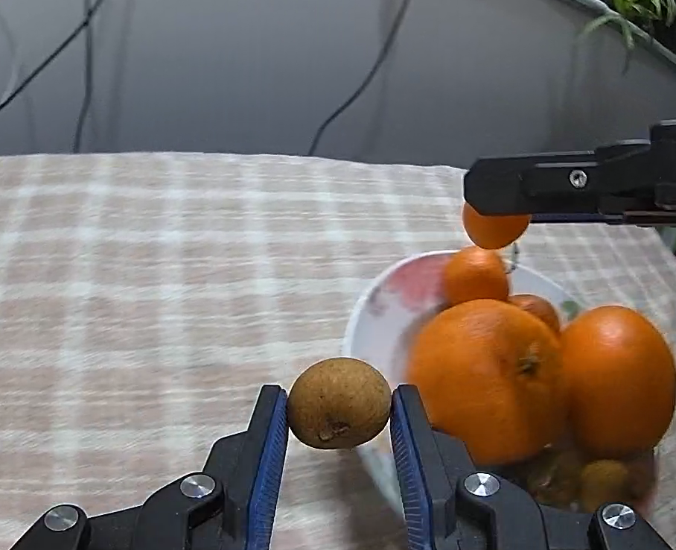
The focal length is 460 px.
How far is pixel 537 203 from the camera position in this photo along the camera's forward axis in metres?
0.128

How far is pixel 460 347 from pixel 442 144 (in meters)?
0.435

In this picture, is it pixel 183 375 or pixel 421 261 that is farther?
pixel 421 261

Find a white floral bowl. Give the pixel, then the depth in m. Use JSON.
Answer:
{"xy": [373, 318], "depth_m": 0.205}

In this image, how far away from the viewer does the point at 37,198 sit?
0.230 metres

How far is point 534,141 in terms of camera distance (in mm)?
587

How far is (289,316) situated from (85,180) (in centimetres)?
15.5

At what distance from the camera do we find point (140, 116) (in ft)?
1.349

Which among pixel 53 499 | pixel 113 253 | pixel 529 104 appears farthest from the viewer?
pixel 529 104

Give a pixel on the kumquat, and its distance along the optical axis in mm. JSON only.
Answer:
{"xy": [494, 227], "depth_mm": 150}

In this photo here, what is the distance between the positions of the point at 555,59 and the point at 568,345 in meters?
0.452

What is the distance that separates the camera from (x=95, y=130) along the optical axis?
404 mm

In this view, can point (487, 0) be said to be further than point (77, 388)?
Yes

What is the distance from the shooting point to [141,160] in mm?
278

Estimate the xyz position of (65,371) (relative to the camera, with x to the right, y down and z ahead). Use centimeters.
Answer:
(-11.9, 4.2, 17.2)

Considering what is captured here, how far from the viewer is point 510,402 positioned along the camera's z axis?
157 mm

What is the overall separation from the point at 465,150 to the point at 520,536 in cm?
56.3

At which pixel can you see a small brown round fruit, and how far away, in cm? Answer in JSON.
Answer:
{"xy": [341, 401], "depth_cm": 11.2}

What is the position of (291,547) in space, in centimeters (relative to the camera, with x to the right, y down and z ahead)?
(-1.8, 10.3, 15.2)

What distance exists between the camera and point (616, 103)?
1.847 ft
